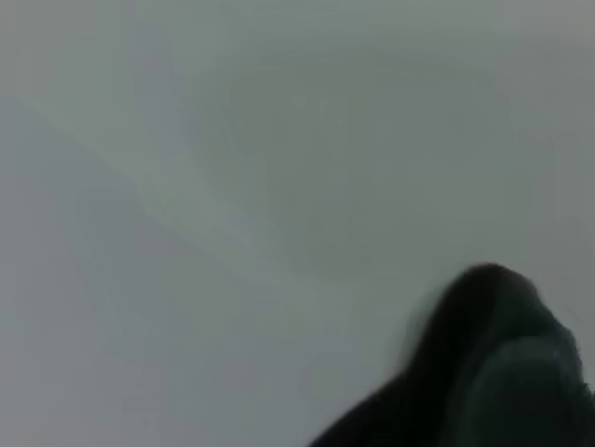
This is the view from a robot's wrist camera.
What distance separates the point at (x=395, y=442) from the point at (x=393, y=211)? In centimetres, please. 5.3 cm
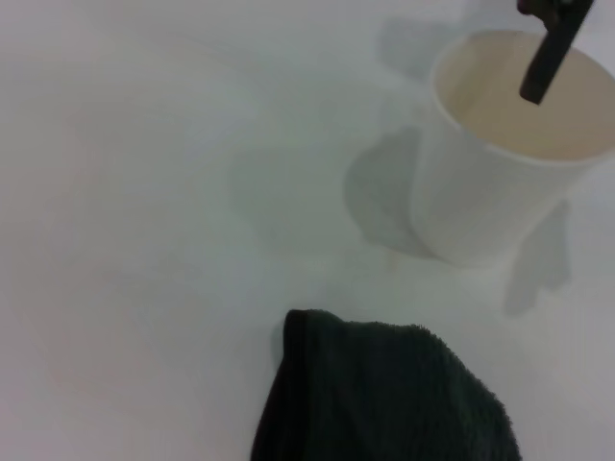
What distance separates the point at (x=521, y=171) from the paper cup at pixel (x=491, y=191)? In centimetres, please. 1.6 cm
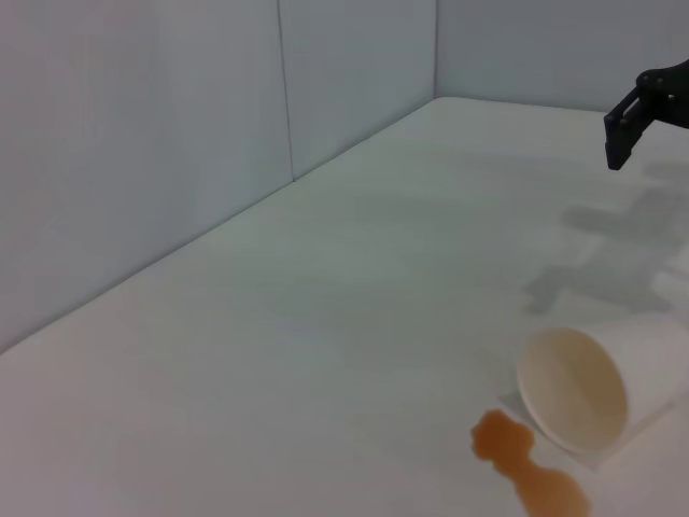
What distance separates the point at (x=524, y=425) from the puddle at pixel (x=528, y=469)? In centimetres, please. 3.4 cm
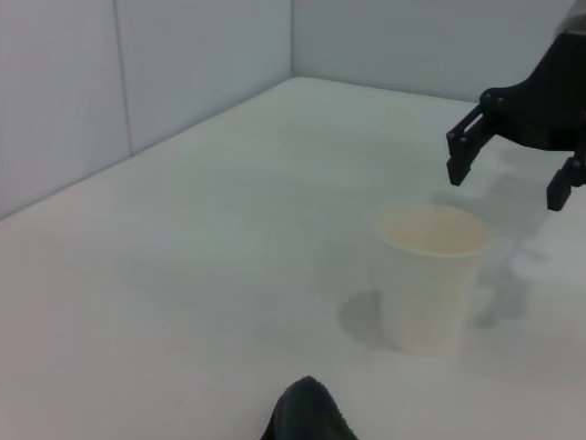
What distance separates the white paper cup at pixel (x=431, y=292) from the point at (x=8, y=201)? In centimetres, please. 38.5 cm
